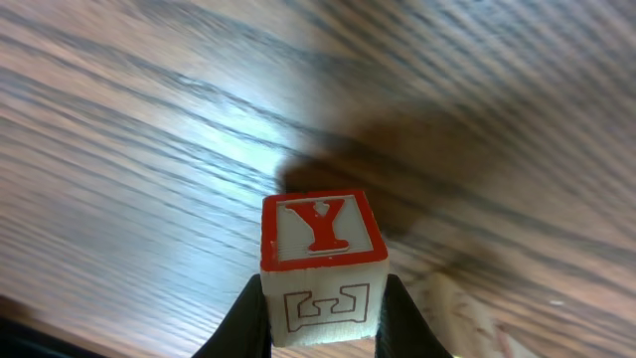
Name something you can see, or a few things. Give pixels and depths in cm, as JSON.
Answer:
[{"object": "small wooden block", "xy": [323, 261], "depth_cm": 7.9}]

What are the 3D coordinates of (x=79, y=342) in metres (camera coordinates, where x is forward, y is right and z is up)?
(0.174, -0.131, -0.088)

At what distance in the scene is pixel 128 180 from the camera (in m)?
0.11

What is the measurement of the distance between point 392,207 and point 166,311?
11.6cm

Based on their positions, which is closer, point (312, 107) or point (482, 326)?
point (312, 107)

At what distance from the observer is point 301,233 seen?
86 millimetres

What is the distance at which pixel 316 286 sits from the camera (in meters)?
0.08

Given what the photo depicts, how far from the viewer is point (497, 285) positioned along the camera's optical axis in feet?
0.37

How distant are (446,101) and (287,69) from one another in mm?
41

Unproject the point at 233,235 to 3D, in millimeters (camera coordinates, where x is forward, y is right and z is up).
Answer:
(115, -31, -20)

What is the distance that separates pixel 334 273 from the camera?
0.08m

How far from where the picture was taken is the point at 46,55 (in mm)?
87

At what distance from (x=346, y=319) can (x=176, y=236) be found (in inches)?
2.75

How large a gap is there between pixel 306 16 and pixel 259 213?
0.06 m

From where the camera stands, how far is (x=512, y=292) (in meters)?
0.11

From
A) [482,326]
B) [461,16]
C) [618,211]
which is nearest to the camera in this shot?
[461,16]

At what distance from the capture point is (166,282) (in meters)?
0.14

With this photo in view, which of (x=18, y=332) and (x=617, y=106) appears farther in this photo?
(x=18, y=332)
